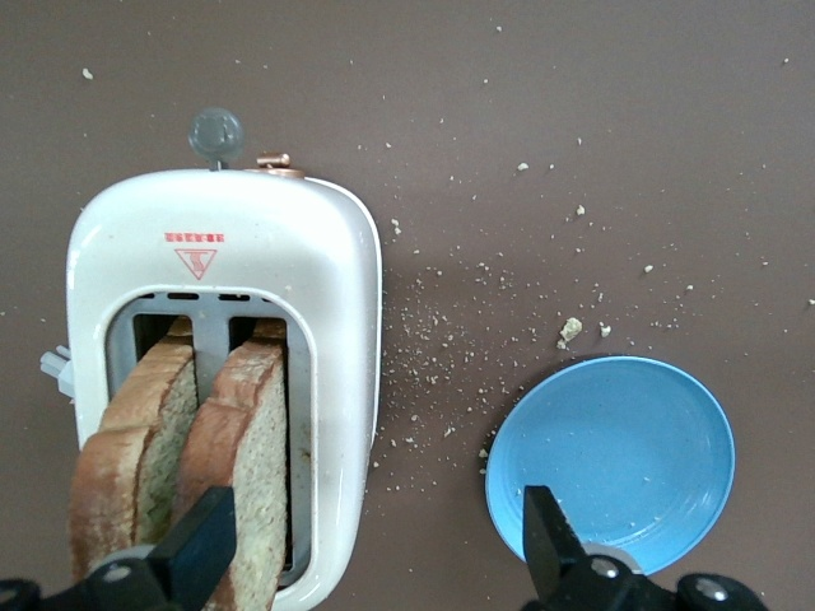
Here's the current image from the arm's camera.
Query: In the picture, would the bread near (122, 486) be moved right or left to get to the blue plate near (627, 438)?
Result: right
Query: would the blue plate near (627, 438) travel farther from the camera or closer to it on its way to the bread?
Result: closer
